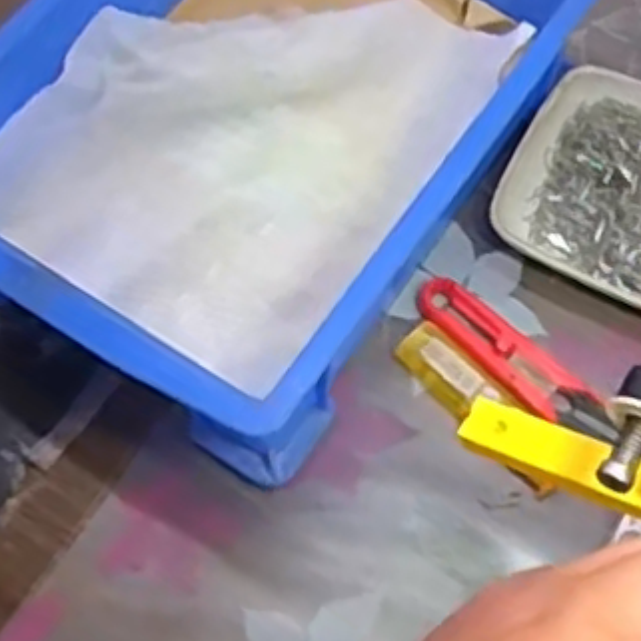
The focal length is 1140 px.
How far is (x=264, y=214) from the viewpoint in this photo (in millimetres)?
454

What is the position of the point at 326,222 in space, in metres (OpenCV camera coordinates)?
(0.002, -0.039, 0.458)

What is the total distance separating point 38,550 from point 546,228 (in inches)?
9.04

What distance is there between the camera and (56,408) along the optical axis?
43.9 centimetres

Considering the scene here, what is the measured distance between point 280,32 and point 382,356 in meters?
0.149

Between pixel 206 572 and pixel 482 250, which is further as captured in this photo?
pixel 482 250

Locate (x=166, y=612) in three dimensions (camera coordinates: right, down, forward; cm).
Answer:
(-5.2, 9.9, 40.2)

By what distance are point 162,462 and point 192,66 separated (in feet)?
0.526

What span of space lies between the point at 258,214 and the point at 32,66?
10.3 centimetres

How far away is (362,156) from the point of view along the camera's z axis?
0.469m

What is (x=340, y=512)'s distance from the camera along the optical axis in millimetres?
418

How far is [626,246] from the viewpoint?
0.441 m

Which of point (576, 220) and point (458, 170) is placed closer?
point (458, 170)

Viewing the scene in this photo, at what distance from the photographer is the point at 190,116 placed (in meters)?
0.460

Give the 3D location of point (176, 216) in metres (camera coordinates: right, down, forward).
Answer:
(-0.056, -0.041, 0.446)

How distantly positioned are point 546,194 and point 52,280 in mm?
207

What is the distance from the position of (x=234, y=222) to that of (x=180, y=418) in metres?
0.079

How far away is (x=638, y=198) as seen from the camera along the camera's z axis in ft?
1.466

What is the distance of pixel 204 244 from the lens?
445mm

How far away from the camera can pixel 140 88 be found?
0.456m
